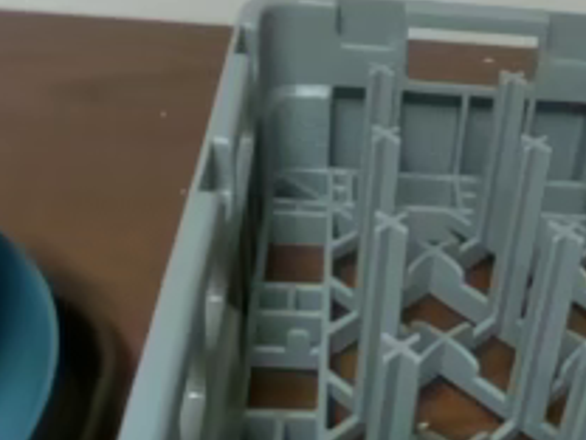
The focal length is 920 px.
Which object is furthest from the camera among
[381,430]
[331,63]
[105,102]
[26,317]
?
[105,102]

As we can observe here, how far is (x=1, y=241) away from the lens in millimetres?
326

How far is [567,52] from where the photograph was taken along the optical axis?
393mm

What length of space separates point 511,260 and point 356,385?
0.251ft

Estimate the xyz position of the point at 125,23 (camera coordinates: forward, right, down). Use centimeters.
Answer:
(60.5, -10.6, -12.7)

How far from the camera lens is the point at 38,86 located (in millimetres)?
529

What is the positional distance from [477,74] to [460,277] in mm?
109

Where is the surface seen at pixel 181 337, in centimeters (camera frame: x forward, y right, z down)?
(21.3, -2.4, 2.6)

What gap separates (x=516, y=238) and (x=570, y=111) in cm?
9.6

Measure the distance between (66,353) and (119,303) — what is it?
3.6 cm

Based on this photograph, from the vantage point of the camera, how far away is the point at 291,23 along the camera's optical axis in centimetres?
39.0

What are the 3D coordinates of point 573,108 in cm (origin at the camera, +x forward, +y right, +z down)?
(40.5, 12.9, -5.1)

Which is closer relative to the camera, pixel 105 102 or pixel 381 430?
pixel 381 430

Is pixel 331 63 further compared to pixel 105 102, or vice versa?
pixel 105 102

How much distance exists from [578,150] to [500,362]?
0.122m

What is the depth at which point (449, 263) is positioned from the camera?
1.211ft

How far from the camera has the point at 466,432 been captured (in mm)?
317

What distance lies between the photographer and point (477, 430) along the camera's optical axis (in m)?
0.319

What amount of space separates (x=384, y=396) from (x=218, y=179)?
8.8 centimetres

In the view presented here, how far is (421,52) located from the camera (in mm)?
427

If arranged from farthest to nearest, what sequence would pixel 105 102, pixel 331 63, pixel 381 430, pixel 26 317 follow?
pixel 105 102 → pixel 331 63 → pixel 26 317 → pixel 381 430

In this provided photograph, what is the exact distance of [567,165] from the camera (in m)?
0.415

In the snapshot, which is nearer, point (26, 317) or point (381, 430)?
point (381, 430)
